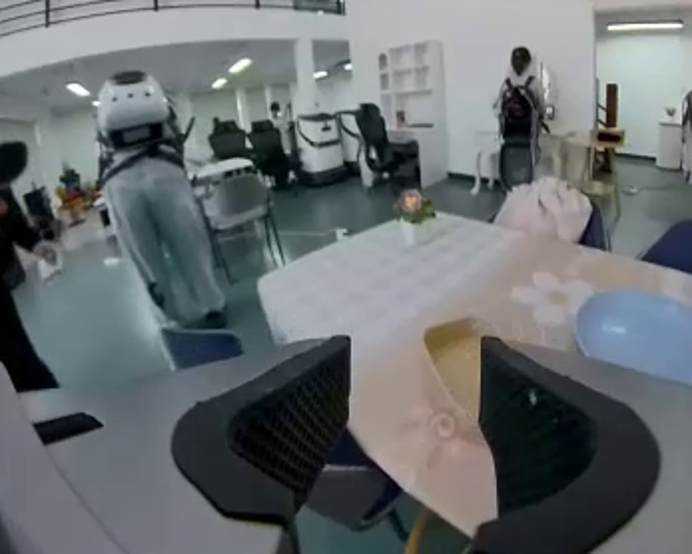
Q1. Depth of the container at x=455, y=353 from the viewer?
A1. 0.44 m

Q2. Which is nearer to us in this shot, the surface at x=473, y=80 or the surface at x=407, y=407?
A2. The surface at x=407, y=407

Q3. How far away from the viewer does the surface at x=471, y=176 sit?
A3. 3.49 m

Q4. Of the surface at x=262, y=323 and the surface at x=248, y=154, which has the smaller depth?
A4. The surface at x=262, y=323

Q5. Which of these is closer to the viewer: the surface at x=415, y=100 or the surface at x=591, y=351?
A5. The surface at x=591, y=351

